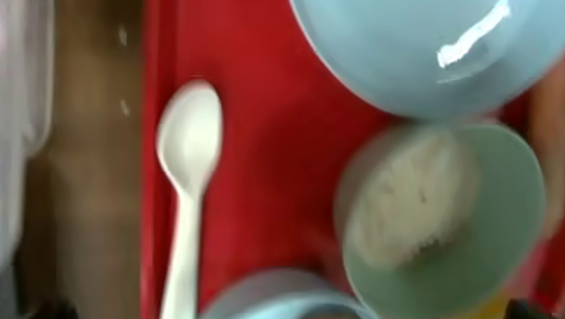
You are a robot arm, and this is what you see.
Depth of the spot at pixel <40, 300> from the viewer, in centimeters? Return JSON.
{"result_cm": 25.3}
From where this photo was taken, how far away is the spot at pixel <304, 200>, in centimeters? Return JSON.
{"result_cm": 27.2}
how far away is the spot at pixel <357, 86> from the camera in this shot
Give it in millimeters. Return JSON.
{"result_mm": 247}
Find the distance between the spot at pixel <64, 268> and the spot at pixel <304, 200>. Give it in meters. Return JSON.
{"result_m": 0.132}
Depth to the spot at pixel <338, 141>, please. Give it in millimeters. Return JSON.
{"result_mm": 265}
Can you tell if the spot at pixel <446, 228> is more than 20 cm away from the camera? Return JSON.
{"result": true}
